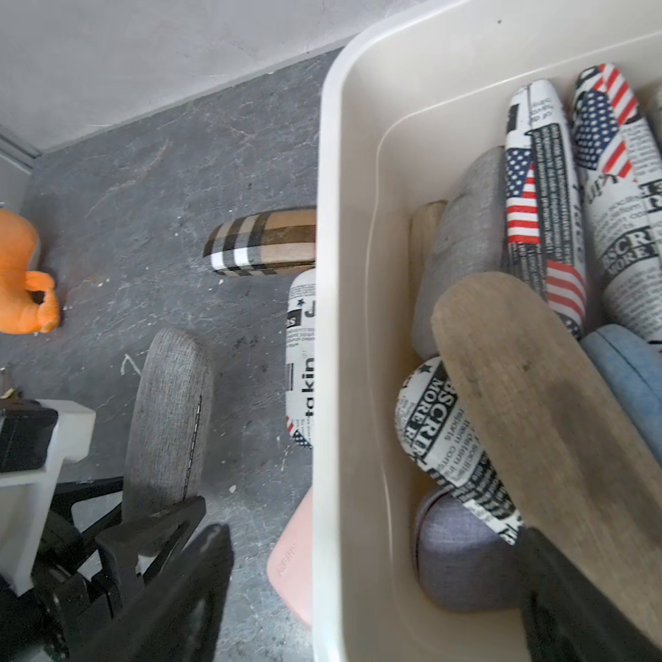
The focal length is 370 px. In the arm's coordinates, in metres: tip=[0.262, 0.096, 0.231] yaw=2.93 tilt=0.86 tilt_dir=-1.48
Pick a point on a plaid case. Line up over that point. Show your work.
Plaid case: pixel (261, 244)
Going straight down, the gripper lands at: (448, 508)
Offset right in the image ≈ -0.189 m
Offset up in the image ≈ 0.223 m
Image right, in the arm's axes = (cos(yaw), sin(yaw)) = (cos(2.93), sin(2.93)) = (-0.978, 0.210)
Image up, in the arm's axes = (-sin(yaw), cos(yaw)) = (-0.210, -0.978)
Move = offset right · image right + offset up · image up = -0.189 · (-0.978, 0.210) + 0.223 · (-0.210, -0.978) = (0.138, -0.258) m
Target = tip + move = (0.262, 0.096) + (0.138, -0.258) = (0.400, -0.162) m
Distance to move = √(0.138² + (-0.258)²) = 0.293 m
Lined up before moving (within 0.02 m)? 0.293 ≥ 0.02, so no
